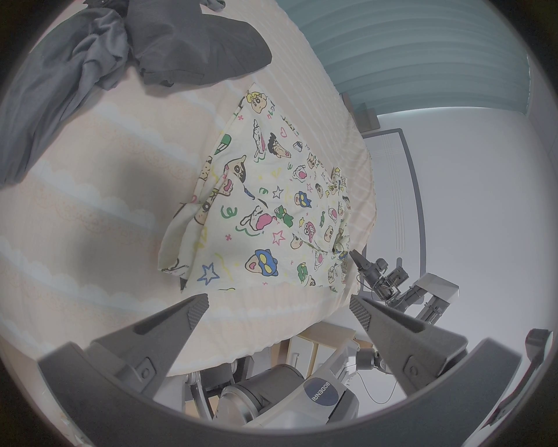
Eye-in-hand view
(1) The spot at pixel (408, 186) is how far from the camera? [millimeters]
Solution: Around 945mm
(2) The spot at pixel (235, 349) is how far from the camera? [millimeters]
Solution: Around 179mm
(3) The spot at pixel (195, 129) is how far from the camera? [millimeters]
Solution: Around 149mm
(4) The spot at pixel (292, 192) is how far from the camera? [millimeters]
Solution: Around 302mm
(5) The spot at pixel (383, 241) is how far from the camera? [millimeters]
Solution: Around 946mm
(6) The spot at pixel (241, 105) is how far from the camera? [millimeters]
Solution: Around 195mm
